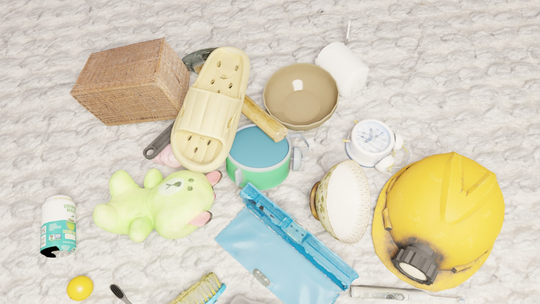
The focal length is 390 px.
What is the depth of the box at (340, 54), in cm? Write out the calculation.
Edge pixels: (326, 45), (362, 88)
True span ≈ 12.0 cm
Span in the image = √((362 − 326)² + (88 − 45)²) = 56 px
Distance = focal length × true span ÷ span in the image = 390 × 12.0 ÷ 56 = 83.6 cm
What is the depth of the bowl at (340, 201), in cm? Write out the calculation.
Edge pixels: (347, 160), (347, 243)
True span ≈ 14.5 cm
Span in the image = 243 − 160 = 83 px
Distance = focal length × true span ÷ span in the image = 390 × 14.5 ÷ 83 = 68.1 cm
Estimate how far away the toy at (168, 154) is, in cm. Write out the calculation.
Edge pixels: (164, 147), (181, 167)
True span ≈ 4.9 cm
Span in the image = √((181 − 164)² + (167 − 147)²) = 26 px
Distance = focal length × true span ÷ span in the image = 390 × 4.9 ÷ 26 = 73.5 cm
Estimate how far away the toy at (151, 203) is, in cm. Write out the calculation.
Edge pixels: (93, 212), (212, 215)
True span ≈ 20.9 cm
Span in the image = √((212 − 93)² + (215 − 212)²) = 119 px
Distance = focal length × true span ÷ span in the image = 390 × 20.9 ÷ 119 = 68.5 cm
